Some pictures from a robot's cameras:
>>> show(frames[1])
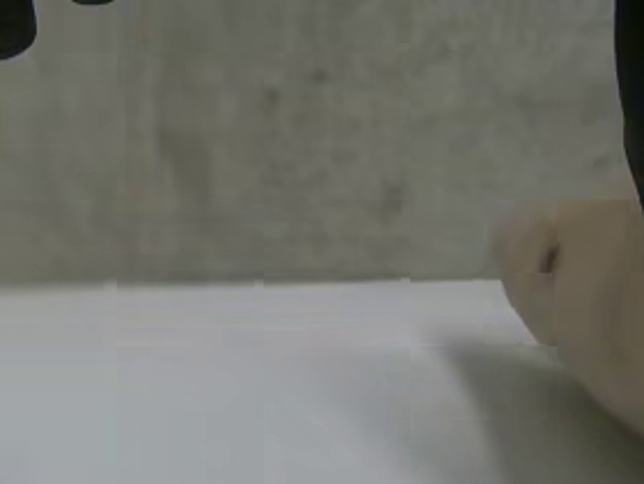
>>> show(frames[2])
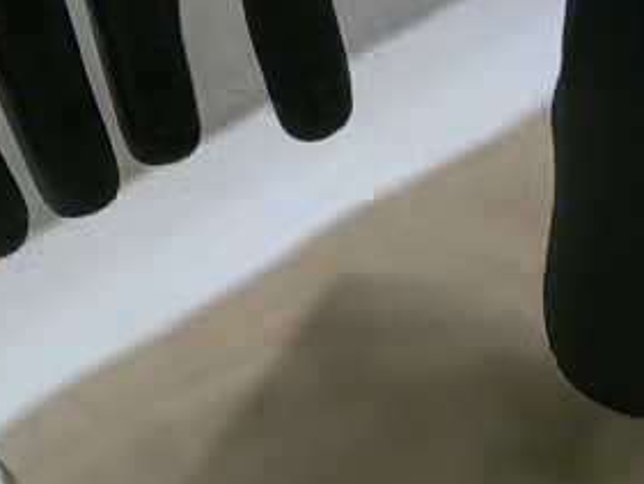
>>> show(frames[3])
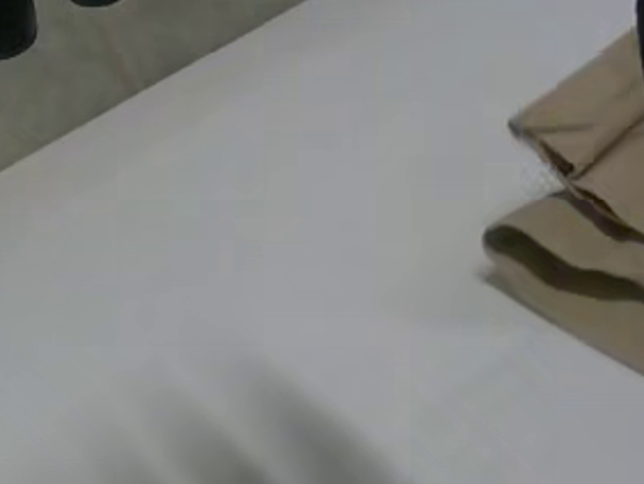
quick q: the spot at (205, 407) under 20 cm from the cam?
No.
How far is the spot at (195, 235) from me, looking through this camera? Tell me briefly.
It's about 52.8 cm away.
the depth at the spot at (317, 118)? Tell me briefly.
I'd say 60.4 cm.
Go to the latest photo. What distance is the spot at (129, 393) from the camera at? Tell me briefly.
Roughly 43.1 cm from the viewpoint.
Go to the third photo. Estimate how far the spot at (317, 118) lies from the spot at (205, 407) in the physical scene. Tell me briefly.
Around 25.6 cm, point to point.
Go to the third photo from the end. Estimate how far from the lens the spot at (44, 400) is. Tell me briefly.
That's 53.0 cm.
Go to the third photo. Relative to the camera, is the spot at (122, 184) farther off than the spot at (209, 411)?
Yes.
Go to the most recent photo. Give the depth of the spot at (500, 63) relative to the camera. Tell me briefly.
Close to 58.6 cm.
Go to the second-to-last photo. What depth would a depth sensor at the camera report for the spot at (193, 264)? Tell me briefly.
Around 53.1 cm.
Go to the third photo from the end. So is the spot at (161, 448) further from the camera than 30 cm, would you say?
Yes.
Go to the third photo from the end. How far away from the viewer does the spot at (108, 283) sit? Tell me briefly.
68.9 cm or so.
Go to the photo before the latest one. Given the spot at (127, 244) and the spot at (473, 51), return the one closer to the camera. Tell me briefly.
The spot at (127, 244) is in front.
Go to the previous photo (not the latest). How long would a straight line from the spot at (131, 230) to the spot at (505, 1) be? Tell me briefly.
About 37.7 cm.
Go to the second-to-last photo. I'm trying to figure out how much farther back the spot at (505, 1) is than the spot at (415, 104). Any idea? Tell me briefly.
Something like 12.6 cm.
